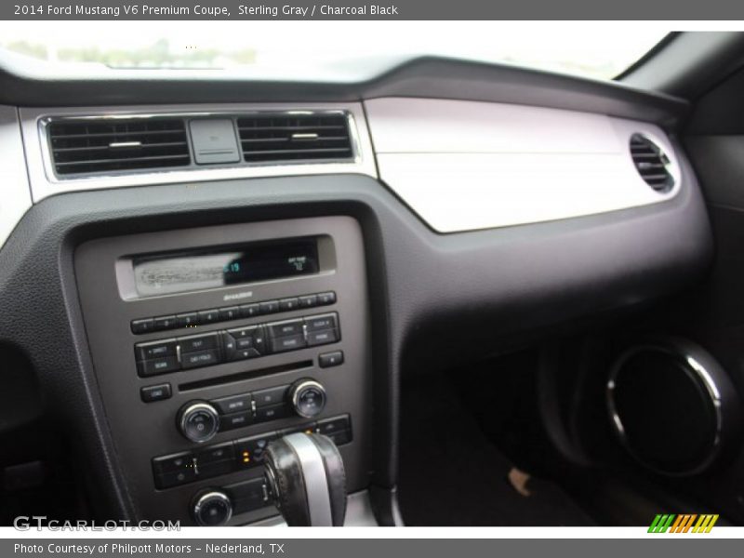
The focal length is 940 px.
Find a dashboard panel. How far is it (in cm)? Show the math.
Position in the image: (229, 359)
Endpoints: (106, 409), (365, 300)
Apparent size = sqrt((365 - 106)^2 + (409 - 300)^2) = 281 px
Real size: about 26.1 cm
Depth = focal length * real size / apparent size = 940 * 26.1 / 281 = 87.3 cm
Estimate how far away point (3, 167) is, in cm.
78.1
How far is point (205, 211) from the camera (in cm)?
82.2
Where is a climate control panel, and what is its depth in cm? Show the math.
Position in the image: (238, 454)
Endpoints: (154, 476), (350, 422)
Apparent size = sqrt((350 - 154)^2 + (476 - 422)^2) = 203 px
Real size: about 19.0 cm
Depth = focal length * real size / apparent size = 940 * 19.0 / 203 = 88.0 cm
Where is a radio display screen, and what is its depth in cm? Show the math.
Position in the image: (223, 267)
Endpoints: (134, 278), (316, 254)
Apparent size = sqrt((316 - 134)^2 + (278 - 254)^2) = 184 px
Real size: about 16.8 cm
Depth = focal length * real size / apparent size = 940 * 16.8 / 184 = 85.8 cm
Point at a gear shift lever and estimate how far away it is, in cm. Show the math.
Position in the image: (307, 480)
Endpoints: (288, 435), (326, 525)
Apparent size = sqrt((326 - 288)^2 + (525 - 435)^2) = 98 px
Real size: about 8.4 cm
Depth = focal length * real size / apparent size = 940 * 8.4 / 98 = 80.6 cm
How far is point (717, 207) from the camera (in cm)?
115.1
